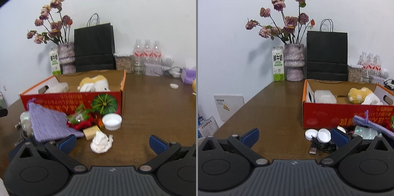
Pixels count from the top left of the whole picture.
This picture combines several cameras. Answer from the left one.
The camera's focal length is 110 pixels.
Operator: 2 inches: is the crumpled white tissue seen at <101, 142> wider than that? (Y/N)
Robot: N.
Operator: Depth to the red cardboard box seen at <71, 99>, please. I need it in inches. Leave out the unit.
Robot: 9.9
